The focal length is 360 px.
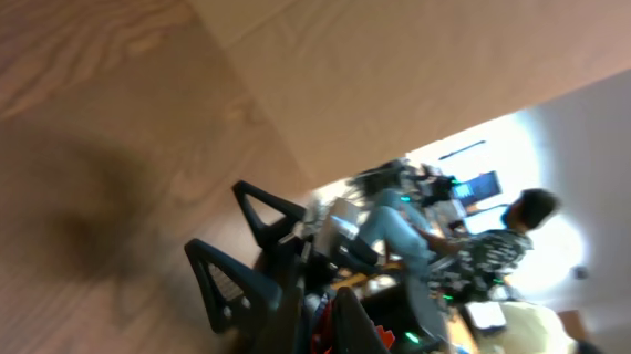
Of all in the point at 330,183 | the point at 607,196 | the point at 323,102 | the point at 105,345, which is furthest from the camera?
the point at 607,196

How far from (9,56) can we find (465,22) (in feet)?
2.47

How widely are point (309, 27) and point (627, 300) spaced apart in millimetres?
5018

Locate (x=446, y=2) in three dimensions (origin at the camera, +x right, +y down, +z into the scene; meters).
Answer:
(0.262, -0.349, 0.717)

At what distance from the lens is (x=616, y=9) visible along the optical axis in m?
0.73

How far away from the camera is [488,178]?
383.3cm

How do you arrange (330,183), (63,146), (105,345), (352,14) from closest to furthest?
(105,345), (63,146), (352,14), (330,183)

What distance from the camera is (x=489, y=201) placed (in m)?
3.89

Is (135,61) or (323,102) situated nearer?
(135,61)

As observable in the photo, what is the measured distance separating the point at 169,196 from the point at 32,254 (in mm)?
182

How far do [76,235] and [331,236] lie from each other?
25.8 centimetres

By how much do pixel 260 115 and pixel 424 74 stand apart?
37.9 centimetres

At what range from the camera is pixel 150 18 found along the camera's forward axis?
589 mm

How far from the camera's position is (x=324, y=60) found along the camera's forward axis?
0.79 metres

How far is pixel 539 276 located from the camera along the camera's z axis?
13.306ft

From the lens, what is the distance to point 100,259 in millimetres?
364

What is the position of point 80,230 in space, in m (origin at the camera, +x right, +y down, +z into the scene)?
(-0.236, 0.054, 0.357)

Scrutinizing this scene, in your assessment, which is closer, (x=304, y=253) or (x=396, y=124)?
(x=304, y=253)

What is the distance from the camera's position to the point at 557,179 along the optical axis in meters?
3.75

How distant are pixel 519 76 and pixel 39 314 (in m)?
0.93

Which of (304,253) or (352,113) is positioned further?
(352,113)

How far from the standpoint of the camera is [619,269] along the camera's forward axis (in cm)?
388.5

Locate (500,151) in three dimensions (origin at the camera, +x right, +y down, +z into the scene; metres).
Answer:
(1.943, -0.272, 3.760)
